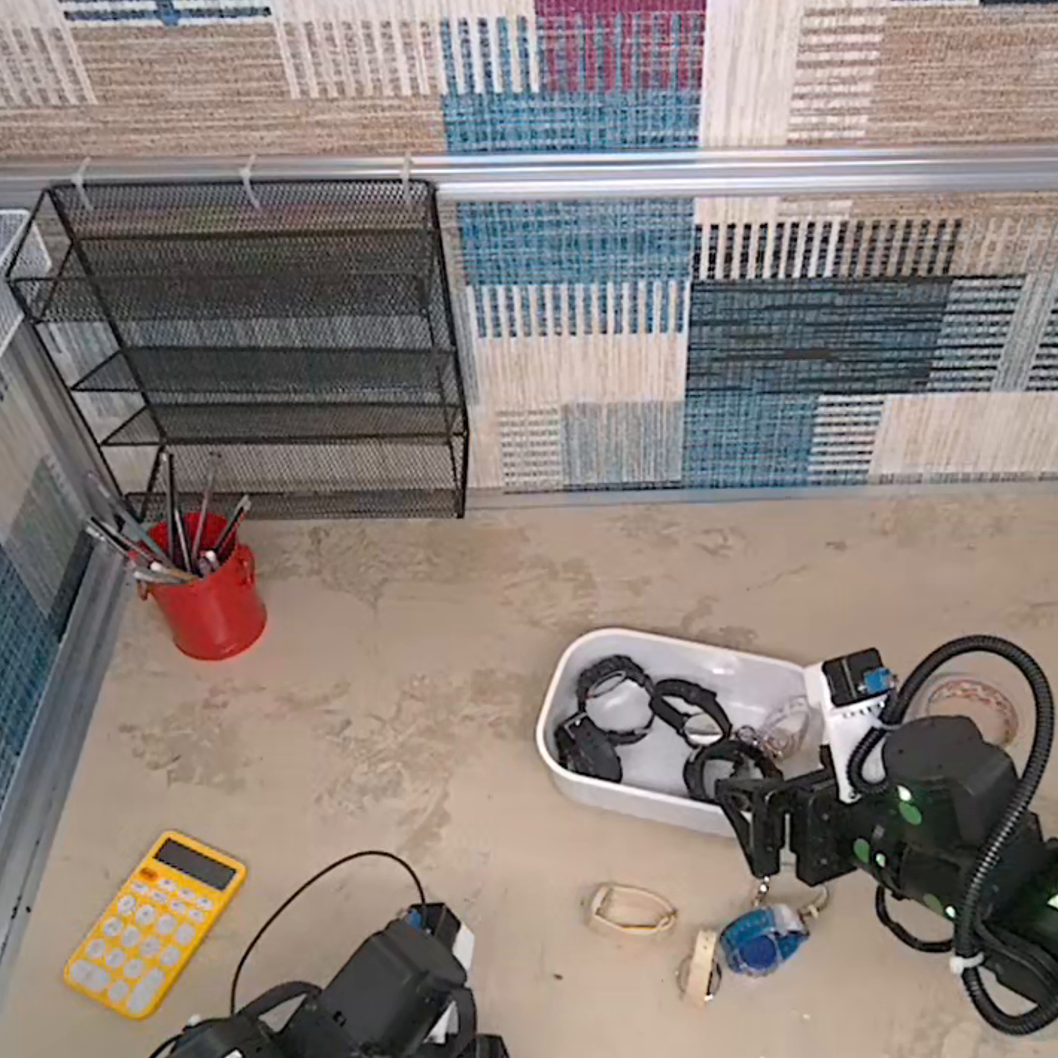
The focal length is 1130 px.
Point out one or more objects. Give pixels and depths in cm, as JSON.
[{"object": "black chunky digital watch", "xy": [583, 748], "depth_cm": 96.2}, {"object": "black rugged watch thin strap", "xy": [616, 695], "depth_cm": 106.8}, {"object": "pens in cup", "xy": [170, 552], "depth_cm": 106.7}, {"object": "red pen cup", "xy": [219, 614], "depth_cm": 110.3}, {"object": "black wire mesh shelf", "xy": [268, 346], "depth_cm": 112.1}, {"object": "yellow calculator", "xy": [157, 930], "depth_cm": 91.5}]
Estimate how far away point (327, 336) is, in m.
1.113
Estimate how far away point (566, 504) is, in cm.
125.7
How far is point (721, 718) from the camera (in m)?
1.018
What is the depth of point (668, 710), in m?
1.034
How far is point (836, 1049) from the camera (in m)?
0.865
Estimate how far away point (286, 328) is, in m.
1.105
